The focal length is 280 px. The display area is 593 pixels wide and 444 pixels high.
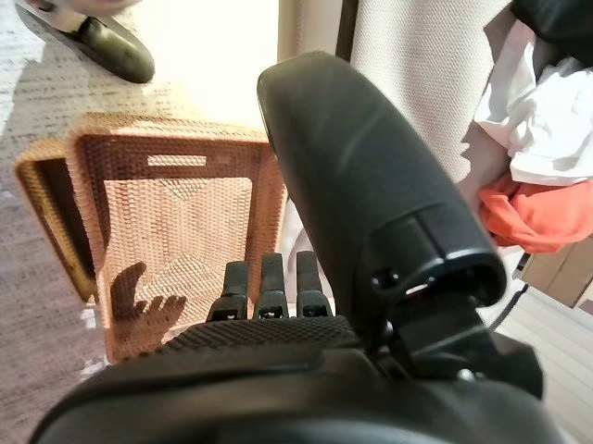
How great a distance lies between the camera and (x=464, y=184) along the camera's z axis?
1.184ft

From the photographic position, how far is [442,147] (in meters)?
0.343

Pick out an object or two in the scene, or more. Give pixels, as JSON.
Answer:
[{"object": "basket", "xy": [175, 231]}]

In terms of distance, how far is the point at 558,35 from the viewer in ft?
0.882
